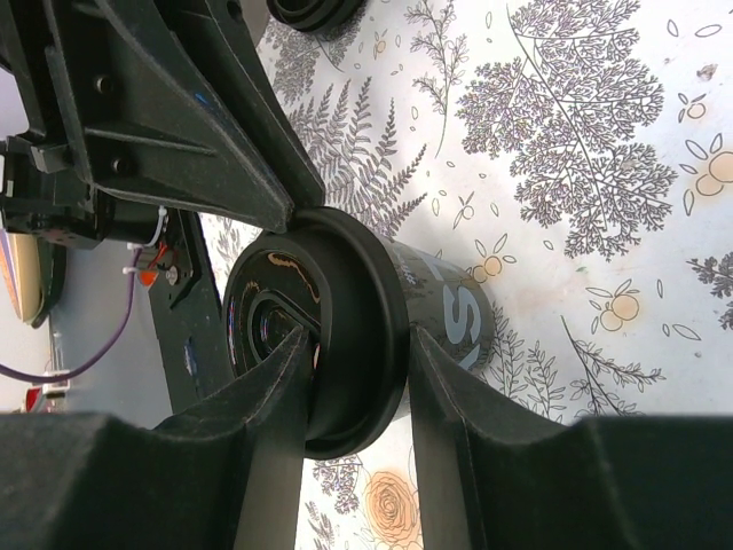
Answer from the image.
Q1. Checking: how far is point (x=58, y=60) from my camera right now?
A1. 147 millimetres.

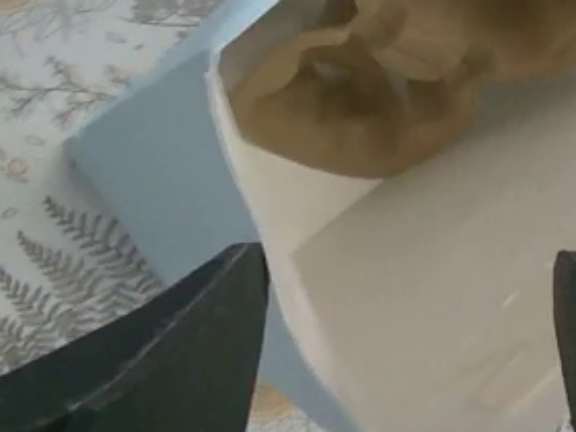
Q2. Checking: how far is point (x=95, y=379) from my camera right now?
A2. 89 millimetres.

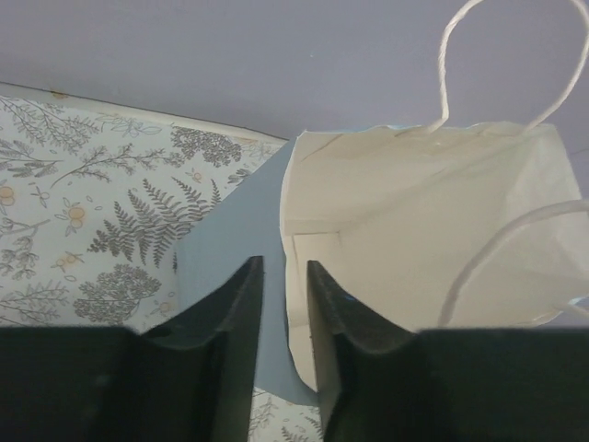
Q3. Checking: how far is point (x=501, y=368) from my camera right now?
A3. 31 millimetres.

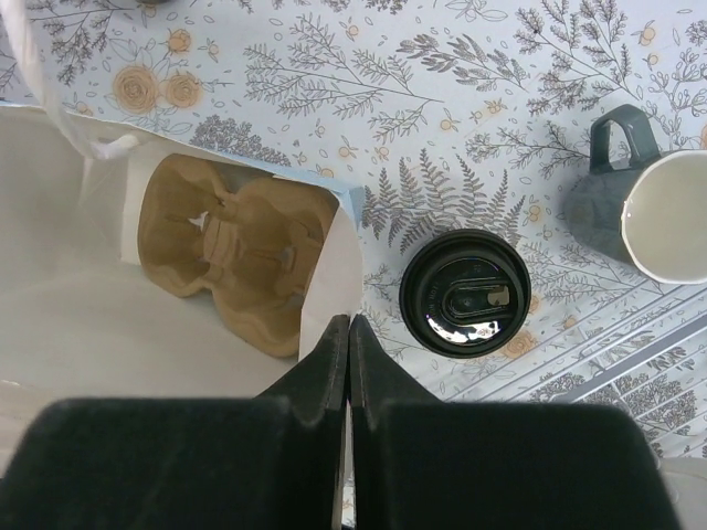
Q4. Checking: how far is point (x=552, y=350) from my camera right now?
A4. 398 millimetres.

